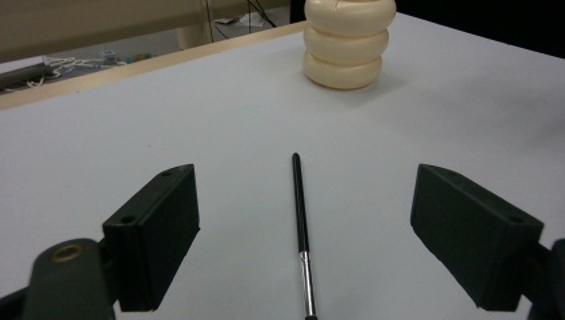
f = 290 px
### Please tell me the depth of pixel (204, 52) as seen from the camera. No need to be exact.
49 centimetres

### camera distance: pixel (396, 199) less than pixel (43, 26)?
Yes

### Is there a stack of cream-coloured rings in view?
Yes, there is a stack of cream-coloured rings near the top of the picture.

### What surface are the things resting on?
A white tabletop

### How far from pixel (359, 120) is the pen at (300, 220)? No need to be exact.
15 centimetres

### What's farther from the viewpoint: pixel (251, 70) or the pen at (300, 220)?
Pixel (251, 70)

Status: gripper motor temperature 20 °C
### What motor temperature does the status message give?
The status message gives a gripper motor temperature of 20 °C.

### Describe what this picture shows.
A thin black stick-like object with a silver section lies between two dark gripper fingers, with a cream ringed object standing behind it.

